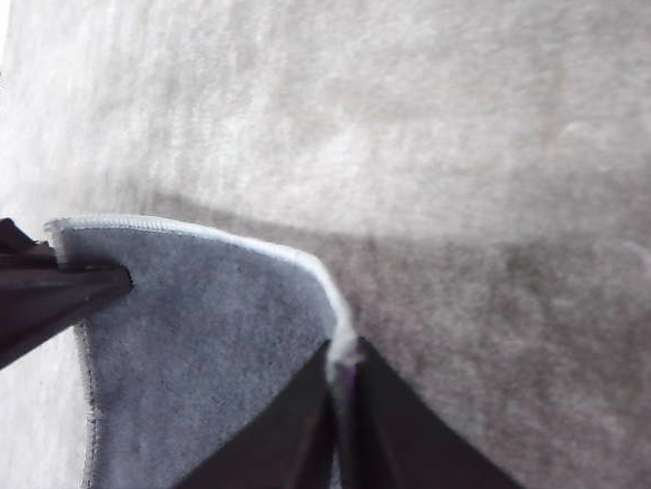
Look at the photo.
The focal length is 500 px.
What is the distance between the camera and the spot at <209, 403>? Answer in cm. 20.5 centimeters
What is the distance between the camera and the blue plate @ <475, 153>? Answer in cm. Not in the image
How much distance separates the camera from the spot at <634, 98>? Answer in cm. 9.5 centimeters
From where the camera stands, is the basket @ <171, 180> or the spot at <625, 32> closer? No basket in view
